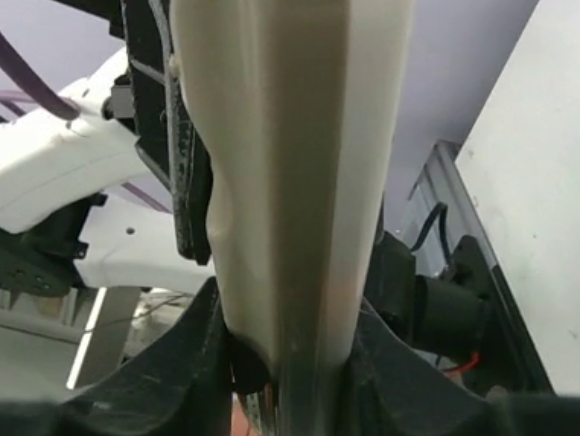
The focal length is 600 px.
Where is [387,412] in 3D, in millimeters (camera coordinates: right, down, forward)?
(12, 23, 71)

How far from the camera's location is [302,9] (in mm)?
60

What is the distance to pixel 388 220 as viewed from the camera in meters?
0.81

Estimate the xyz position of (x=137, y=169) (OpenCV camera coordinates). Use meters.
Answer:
(-0.089, -0.028, 0.352)

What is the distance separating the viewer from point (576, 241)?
42.0 centimetres

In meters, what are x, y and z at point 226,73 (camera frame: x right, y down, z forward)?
(-0.008, -0.017, 0.072)

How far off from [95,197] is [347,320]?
15.91 inches

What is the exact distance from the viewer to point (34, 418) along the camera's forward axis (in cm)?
3.7

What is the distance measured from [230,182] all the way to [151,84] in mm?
87

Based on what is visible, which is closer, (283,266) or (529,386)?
(283,266)

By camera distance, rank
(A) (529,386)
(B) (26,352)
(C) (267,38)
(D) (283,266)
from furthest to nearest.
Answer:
(B) (26,352), (A) (529,386), (D) (283,266), (C) (267,38)

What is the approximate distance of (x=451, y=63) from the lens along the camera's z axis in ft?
2.26

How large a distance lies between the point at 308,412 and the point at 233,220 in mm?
48

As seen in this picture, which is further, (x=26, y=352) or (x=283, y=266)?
(x=26, y=352)

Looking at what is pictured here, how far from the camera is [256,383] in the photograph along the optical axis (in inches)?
4.57

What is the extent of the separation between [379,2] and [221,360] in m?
0.06

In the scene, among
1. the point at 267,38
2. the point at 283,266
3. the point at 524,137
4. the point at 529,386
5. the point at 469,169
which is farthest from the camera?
the point at 469,169

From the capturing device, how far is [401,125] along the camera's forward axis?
73.3cm

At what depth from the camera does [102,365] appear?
1088mm

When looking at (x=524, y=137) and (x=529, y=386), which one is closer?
(x=529, y=386)

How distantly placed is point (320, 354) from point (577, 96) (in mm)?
447

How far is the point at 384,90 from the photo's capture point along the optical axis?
69 mm

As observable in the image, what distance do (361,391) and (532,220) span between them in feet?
1.44
